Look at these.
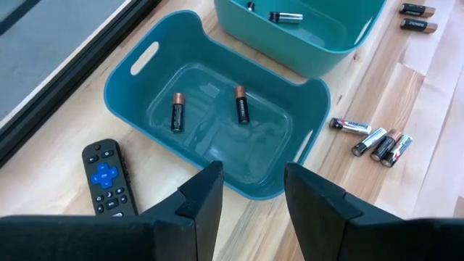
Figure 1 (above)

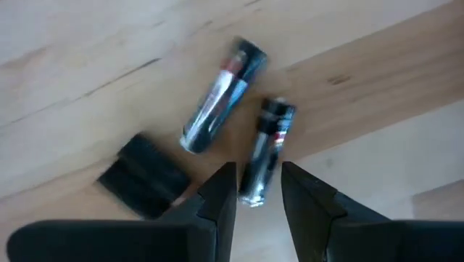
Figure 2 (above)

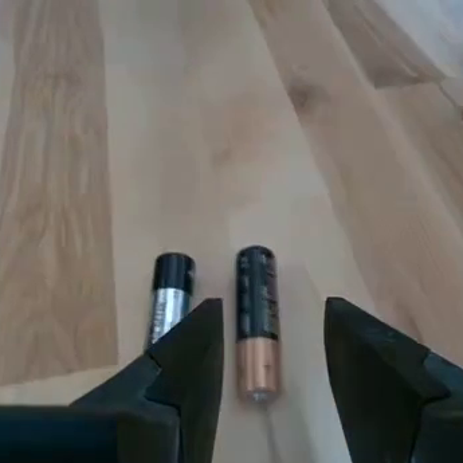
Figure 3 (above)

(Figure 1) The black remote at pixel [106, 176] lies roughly twenty-one centimetres from the fingertips.
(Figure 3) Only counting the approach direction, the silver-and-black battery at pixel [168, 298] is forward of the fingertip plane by three centimetres.
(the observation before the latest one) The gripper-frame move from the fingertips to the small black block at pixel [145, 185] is five centimetres to the left, zero centimetres down and one centimetre back.
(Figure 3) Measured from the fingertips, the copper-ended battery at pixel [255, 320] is three centimetres away.
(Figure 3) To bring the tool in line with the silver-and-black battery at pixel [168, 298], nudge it left.
